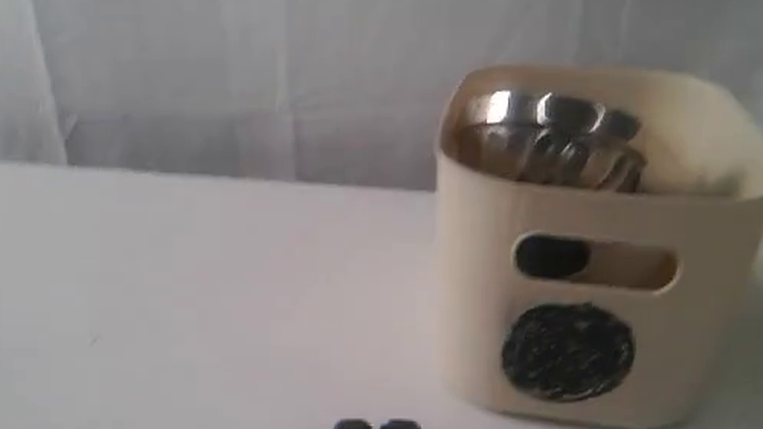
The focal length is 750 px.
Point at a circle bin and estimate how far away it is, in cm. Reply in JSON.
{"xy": [597, 309], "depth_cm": 37.7}
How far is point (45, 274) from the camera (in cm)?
57.3
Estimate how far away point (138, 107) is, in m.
0.781
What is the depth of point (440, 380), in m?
0.463
